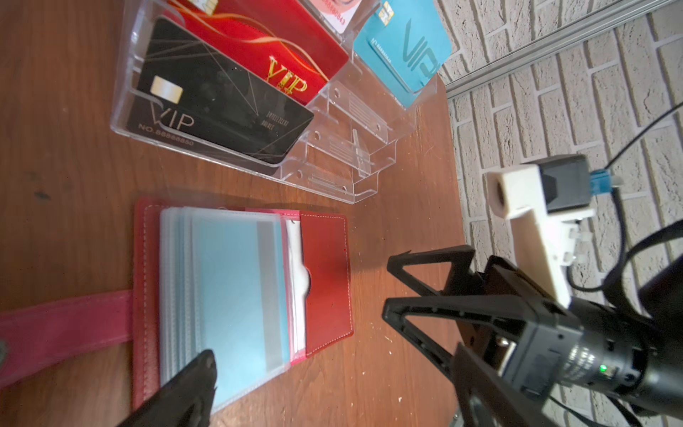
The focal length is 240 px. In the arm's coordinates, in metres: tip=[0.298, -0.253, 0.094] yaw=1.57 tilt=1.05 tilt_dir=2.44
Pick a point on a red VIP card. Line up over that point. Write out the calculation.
Red VIP card: at (266, 33)
Spot straight below the gripper: (246, 340)
Offset right in the picture ≈ -0.028 m (measured parallel to the ground, though from here the point appears right of the landing spot)
Offset up in the picture ≈ 0.145 m
Picture right, in the arm's axes = (cos(yaw), sin(yaw)) = (cos(1.57), sin(1.57)) = (0.001, 1.000)
Picture up, in the arm's axes = (-sin(yaw), cos(yaw)) = (-1.000, 0.001)
Move = offset right × picture right + offset up × picture up = -0.028 × (0.001, 1.000) + 0.145 × (-1.000, 0.001) = (-0.145, -0.028) m
Goal = tip + move = (0.298, -0.253) + (-0.145, -0.028) = (0.153, -0.281) m
Distance to move = √((-0.145)² + (-0.028)²) = 0.148 m
Lined up before the move (within 0.02 m)? 0.148 ≥ 0.02, so no
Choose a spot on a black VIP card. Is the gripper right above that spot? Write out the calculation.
Black VIP card: at (221, 105)
Spot straight below the gripper: (246, 340)
Offset right in the picture ≈ -0.035 m
Offset up in the picture ≈ 0.114 m
Picture right, in the arm's axes = (cos(yaw), sin(yaw)) = (cos(1.57), sin(1.57)) = (0.001, 1.000)
Picture up, in the arm's axes = (-sin(yaw), cos(yaw)) = (-1.000, 0.001)
Move = offset right × picture right + offset up × picture up = -0.035 × (0.001, 1.000) + 0.114 × (-1.000, 0.001) = (-0.114, -0.035) m
Goal = tip + move = (0.298, -0.253) + (-0.114, -0.035) = (0.184, -0.288) m
Distance to move = √((-0.114)² + (-0.035)²) = 0.119 m
Lined up (within 0.02 m)? 0.119 ≥ 0.02, so no
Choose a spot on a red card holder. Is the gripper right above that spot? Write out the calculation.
Red card holder: at (323, 227)
Spot straight below the gripper: (246, 340)
Offset right in the picture ≈ 0.068 m
Offset up in the picture ≈ 0.074 m
Picture right, in the arm's axes = (cos(yaw), sin(yaw)) = (cos(1.57), sin(1.57)) = (0.001, 1.000)
Picture up, in the arm's axes = (-sin(yaw), cos(yaw)) = (-1.000, 0.001)
Move = offset right × picture right + offset up × picture up = 0.068 × (0.001, 1.000) + 0.074 × (-1.000, 0.001) = (-0.074, 0.068) m
Goal = tip + move = (0.298, -0.253) + (-0.074, 0.068) = (0.224, -0.185) m
Distance to move = √((-0.074)² + 0.068²) = 0.100 m
Lined up (within 0.02 m)? 0.100 ≥ 0.02, so no
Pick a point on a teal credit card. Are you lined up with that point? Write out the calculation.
Teal credit card: at (402, 43)
Spot straight below the gripper: (246, 340)
Offset right in the picture ≈ 0.063 m
Offset up in the picture ≈ 0.192 m
Picture right, in the arm's axes = (cos(yaw), sin(yaw)) = (cos(1.57), sin(1.57)) = (0.001, 1.000)
Picture up, in the arm's axes = (-sin(yaw), cos(yaw)) = (-1.000, 0.001)
Move = offset right × picture right + offset up × picture up = 0.063 × (0.001, 1.000) + 0.192 × (-1.000, 0.001) = (-0.192, 0.063) m
Goal = tip + move = (0.298, -0.253) + (-0.192, 0.063) = (0.106, -0.190) m
Distance to move = √((-0.192)² + 0.063²) = 0.202 m
Lined up (within 0.02 m)? 0.202 ≥ 0.02, so no
